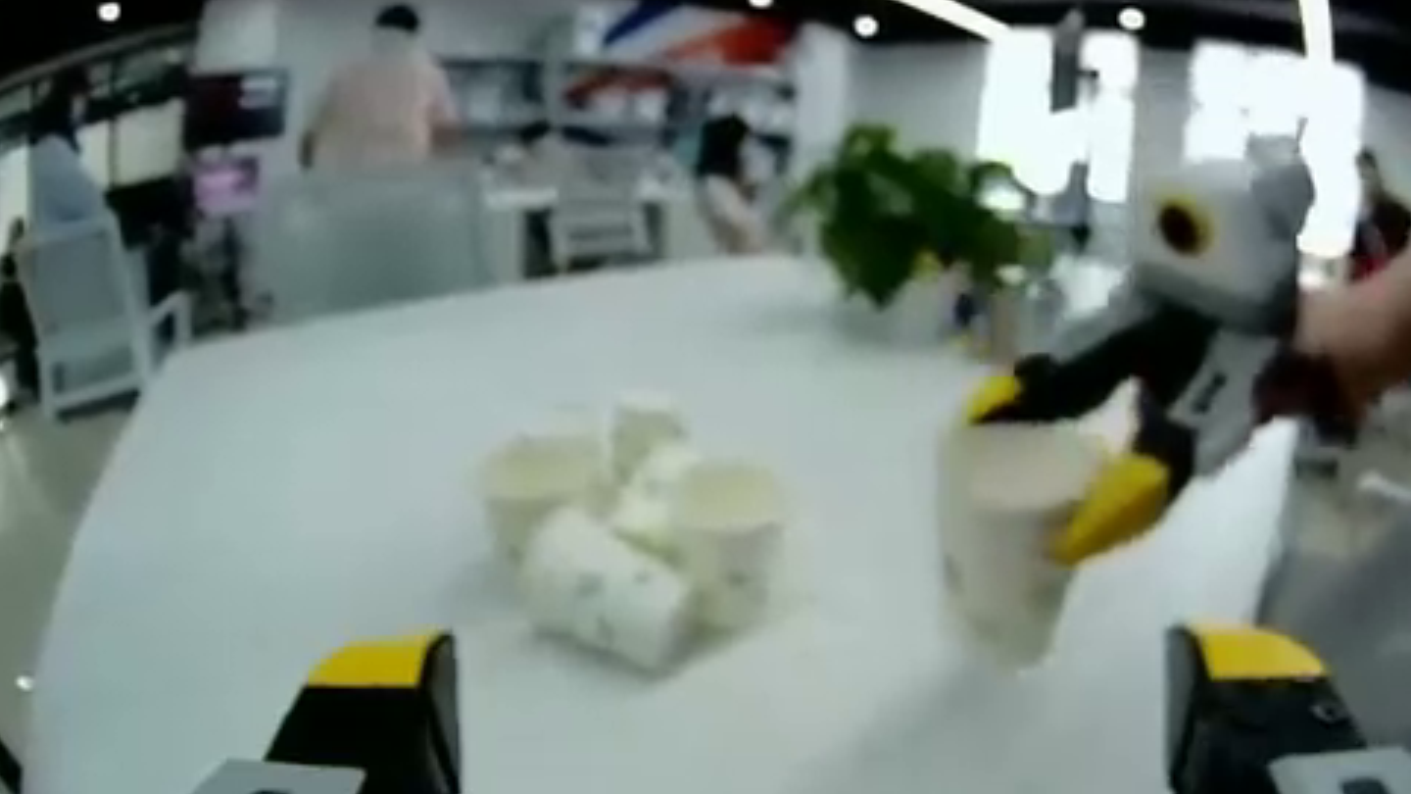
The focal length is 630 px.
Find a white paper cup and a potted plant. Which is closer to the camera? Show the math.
White paper cup: at (727, 501), depth: about 33.5 cm
Potted plant: at (912, 236), depth: about 81.0 cm
Compare the depths: 33.5 < 81.0
Closer to the camera: white paper cup
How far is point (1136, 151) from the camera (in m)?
4.729
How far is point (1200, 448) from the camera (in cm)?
19.1
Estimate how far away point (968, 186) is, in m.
0.796
